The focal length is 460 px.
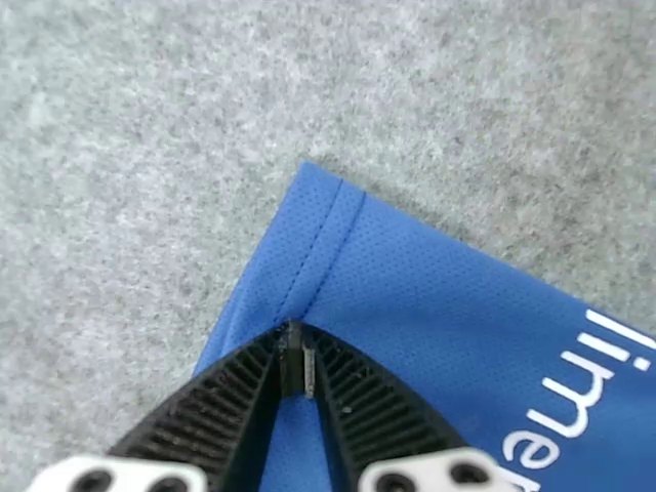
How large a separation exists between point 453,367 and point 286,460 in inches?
1.87

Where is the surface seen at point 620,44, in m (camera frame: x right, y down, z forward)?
(0.071, -0.046, 0.110)

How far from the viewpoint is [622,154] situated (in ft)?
0.370

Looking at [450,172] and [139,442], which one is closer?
[139,442]

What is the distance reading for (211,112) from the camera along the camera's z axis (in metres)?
0.114

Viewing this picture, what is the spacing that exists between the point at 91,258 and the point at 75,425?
1.74 inches

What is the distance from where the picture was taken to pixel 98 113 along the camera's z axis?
0.376 feet

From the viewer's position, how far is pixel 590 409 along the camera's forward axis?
0.367 ft

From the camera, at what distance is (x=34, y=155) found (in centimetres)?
11.6

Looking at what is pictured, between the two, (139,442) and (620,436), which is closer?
(139,442)

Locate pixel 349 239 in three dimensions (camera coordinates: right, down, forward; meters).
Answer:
(0.008, 0.000, 0.112)

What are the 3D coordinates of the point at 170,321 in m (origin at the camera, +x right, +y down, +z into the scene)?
(-0.037, 0.020, 0.119)

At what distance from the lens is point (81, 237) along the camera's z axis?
0.384ft

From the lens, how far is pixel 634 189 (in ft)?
0.372

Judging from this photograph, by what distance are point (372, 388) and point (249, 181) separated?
5.7 centimetres

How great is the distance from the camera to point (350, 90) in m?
0.112

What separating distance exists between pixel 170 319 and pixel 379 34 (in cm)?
8.6

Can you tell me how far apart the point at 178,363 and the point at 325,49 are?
0.281 feet

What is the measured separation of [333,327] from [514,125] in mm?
65

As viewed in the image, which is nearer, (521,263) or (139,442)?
(139,442)

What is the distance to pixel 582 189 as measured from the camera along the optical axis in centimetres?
11.4
